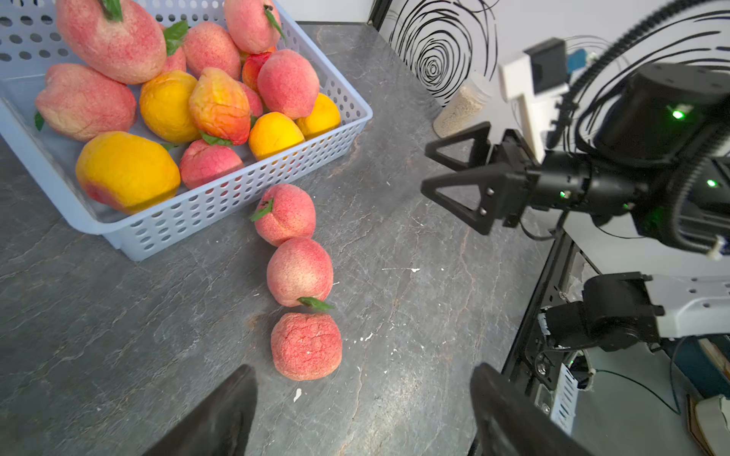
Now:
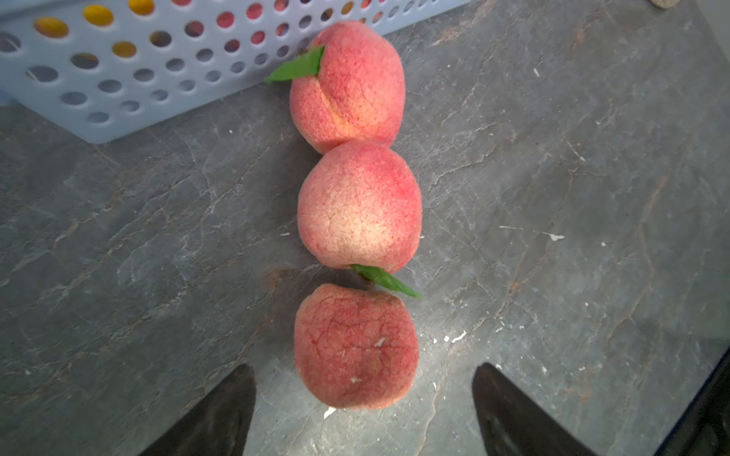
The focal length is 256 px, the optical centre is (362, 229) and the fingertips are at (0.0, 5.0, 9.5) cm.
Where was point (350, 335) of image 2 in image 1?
[303, 331]
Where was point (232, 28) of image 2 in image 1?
[226, 195]
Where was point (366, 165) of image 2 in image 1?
[300, 248]
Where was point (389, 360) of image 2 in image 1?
[325, 341]
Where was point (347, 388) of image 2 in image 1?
[305, 358]
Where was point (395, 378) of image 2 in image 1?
[329, 349]
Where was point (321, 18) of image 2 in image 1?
[267, 180]
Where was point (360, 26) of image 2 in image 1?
[289, 187]
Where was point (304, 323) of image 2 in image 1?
[278, 332]
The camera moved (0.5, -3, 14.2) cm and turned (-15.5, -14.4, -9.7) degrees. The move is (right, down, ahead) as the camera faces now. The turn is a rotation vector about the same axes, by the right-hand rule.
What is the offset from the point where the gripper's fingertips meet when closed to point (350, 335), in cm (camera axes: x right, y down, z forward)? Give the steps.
Match in image 1: (303, 331)
Lens distortion: small
With the camera's turn undone = (303, 331) rotated by (15.5, 14.4, 9.7) degrees = (361, 250)
Parallax in y = 250 - 335 = -85 px
Pixels from centre = 250 - 229 = 21 px
Depth = (focal length * move down - pixels from centre * move ahead) / parallax = (256 * (-3) - 21 * 14.2) / (-85) = (-768 - 298.2) / (-85) = -1066.2 / (-85) = 12.5 cm
Right of the camera: about -0.6 cm
Down from the camera: about 4.9 cm
From the fingertips = (right, down, depth) - fingertips = (-0.6, 4.9, 12.5) - (0.0, 5.0, 9.5) = (-0.6, -0.1, 3.0) cm
Between the fingers? no
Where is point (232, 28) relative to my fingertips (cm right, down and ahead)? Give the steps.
Match in image 1: (226, 195)
Lens distortion: small, but non-square pixels can throw off triangulation
Estimated depth: about 12.5 cm
Right of the camera: about -6.3 cm
Down from the camera: about -9.2 cm
From the fingertips = (right, down, depth) - fingertips = (-6.3, -9.2, 12.5) - (0.0, 5.0, 9.5) = (-6.3, -14.2, 3.0) cm
Between the fingers? no
